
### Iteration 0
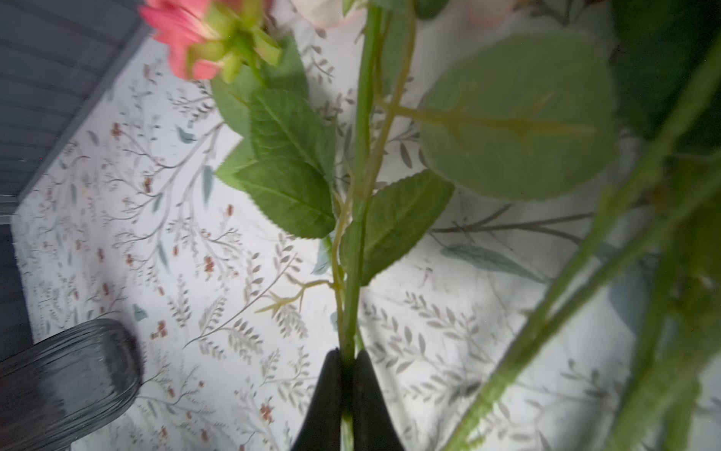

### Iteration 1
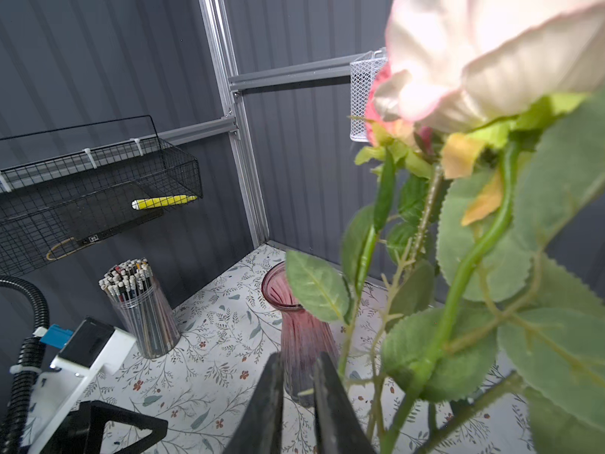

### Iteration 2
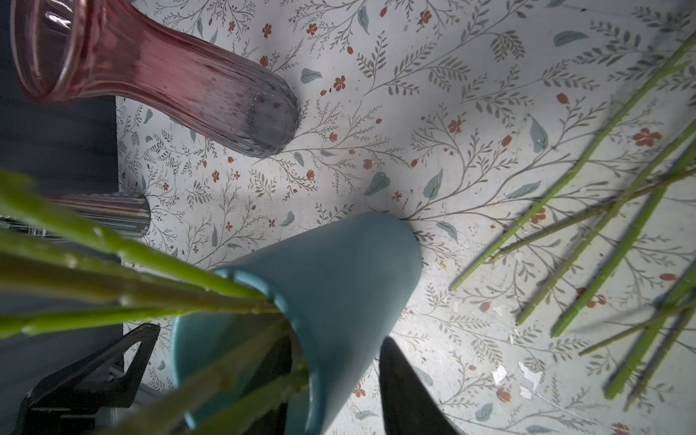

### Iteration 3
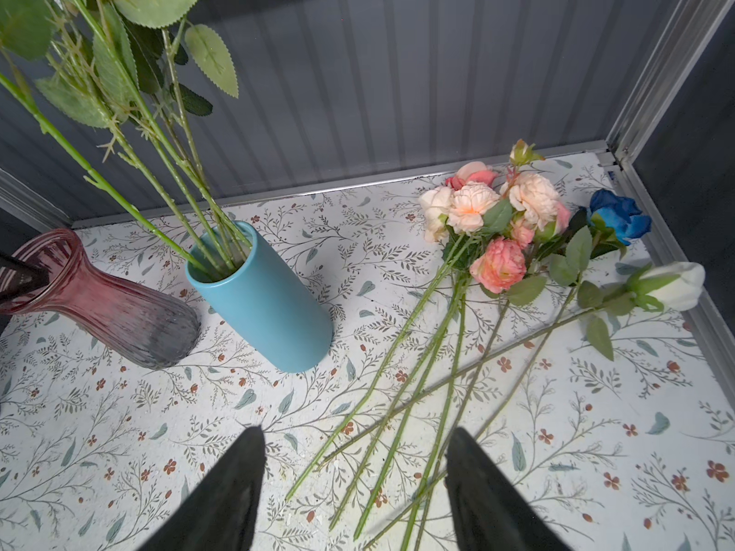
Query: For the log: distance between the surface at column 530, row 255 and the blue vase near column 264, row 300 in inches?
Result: 14.0 inches or so.
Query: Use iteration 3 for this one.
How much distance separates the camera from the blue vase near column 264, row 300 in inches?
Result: About 11.5 inches from the camera.
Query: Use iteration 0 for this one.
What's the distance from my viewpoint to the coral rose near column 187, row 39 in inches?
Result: 5.2 inches, roughly.
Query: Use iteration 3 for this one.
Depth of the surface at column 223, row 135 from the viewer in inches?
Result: Its depth is about 20.9 inches.
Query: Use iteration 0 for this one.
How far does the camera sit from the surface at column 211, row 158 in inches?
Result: Looks like 7.3 inches.
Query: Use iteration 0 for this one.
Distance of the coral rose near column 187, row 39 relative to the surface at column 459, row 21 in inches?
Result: Straight line: 5.4 inches.
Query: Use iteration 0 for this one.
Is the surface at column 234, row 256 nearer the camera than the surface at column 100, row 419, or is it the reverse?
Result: I'd say the surface at column 234, row 256.
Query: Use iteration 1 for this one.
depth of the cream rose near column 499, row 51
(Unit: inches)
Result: 2.7 inches.
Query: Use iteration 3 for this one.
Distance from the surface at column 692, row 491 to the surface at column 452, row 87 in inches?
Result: About 20.2 inches apart.
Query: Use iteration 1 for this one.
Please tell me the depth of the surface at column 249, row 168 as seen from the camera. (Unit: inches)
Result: Roughly 31.5 inches.
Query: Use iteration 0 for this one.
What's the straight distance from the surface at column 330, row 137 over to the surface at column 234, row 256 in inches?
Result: They're about 4.5 inches apart.
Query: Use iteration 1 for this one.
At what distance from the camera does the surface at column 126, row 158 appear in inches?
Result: Looks like 21.6 inches.
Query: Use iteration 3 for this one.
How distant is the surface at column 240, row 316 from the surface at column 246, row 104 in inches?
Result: About 14.2 inches, straight-line.
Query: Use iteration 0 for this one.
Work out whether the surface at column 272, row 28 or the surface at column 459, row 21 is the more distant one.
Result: Looks like the surface at column 272, row 28.
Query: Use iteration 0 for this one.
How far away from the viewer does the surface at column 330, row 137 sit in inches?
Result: 5.1 inches.
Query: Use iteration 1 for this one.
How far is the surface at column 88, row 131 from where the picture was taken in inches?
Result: Roughly 19.8 inches from the viewpoint.
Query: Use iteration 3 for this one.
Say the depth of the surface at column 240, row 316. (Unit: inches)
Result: I'd estimate 11.3 inches.
